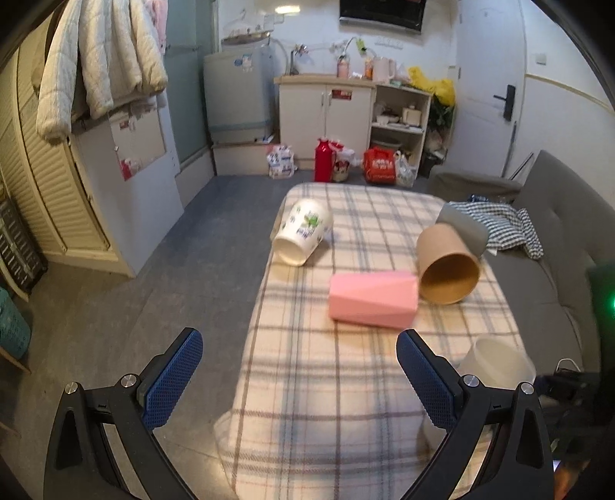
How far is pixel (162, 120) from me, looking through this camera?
That's 1.04 m.

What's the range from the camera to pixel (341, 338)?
Close to 0.26 m.

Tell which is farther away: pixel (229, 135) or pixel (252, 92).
Probably pixel (229, 135).

